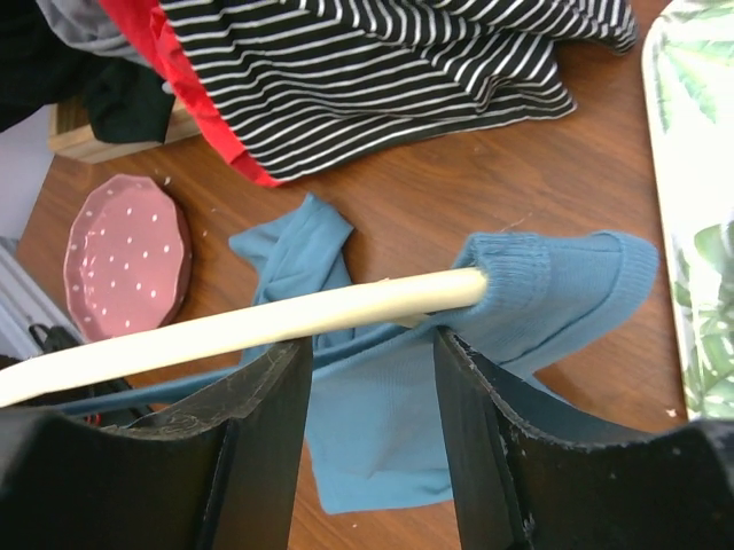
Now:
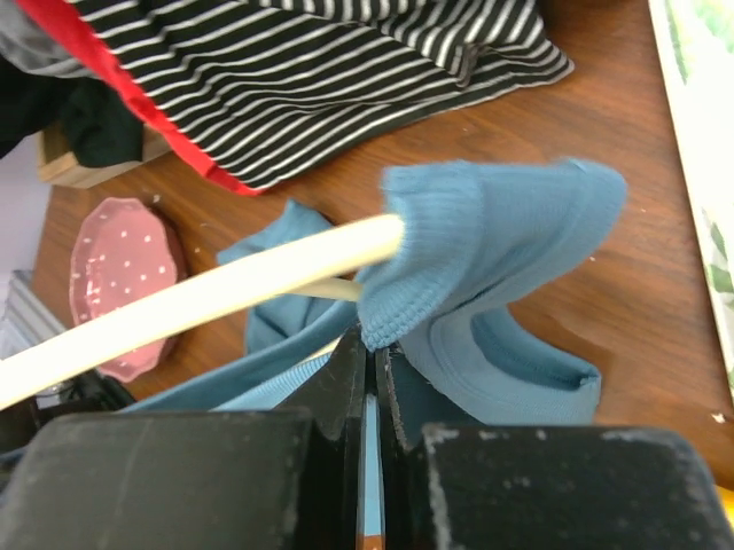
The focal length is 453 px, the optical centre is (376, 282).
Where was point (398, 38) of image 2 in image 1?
[433, 63]
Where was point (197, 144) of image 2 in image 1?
[235, 132]
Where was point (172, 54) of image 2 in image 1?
[232, 48]
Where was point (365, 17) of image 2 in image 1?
[413, 42]
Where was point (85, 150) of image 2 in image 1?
[105, 126]
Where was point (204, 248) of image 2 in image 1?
[212, 231]
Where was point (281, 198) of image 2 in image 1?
[296, 192]
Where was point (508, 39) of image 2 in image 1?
[527, 77]
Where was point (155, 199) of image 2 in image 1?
[166, 181]
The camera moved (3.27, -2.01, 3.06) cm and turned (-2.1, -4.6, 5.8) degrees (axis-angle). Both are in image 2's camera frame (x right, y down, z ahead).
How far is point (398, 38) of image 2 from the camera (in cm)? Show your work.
In image 1: (433, 63)
Lens distortion: small
With the camera's turn undone = (433, 63) rotated by (2.1, 4.6, -5.8) degrees = (448, 33)
Parallax in x = 448 - 398 = 50 px
Pixels from centre = 448 - 376 = 72 px
Depth = (focal length * move right - pixels from centre * move ahead) / parallax = (453 * 3.27 - 72 * 3.06) / 50 = (1481.31 - 220.32) / 50 = 1260.99 / 50 = 25.2 cm
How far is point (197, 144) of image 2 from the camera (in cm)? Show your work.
In image 1: (235, 132)
Lens distortion: small
With the camera's turn undone = (235, 132) rotated by (2.1, 4.6, -5.8) degrees = (258, 130)
Parallax in x = 258 - 197 = 61 px
Pixels from centre = 258 - 376 = -118 px
Depth = (focal length * move right - pixels from centre * move ahead) / parallax = (453 * 3.27 - (-118) * 3.06) / 61 = (1481.31 - (-361.08)) / 61 = 1842.39 / 61 = 30.2 cm
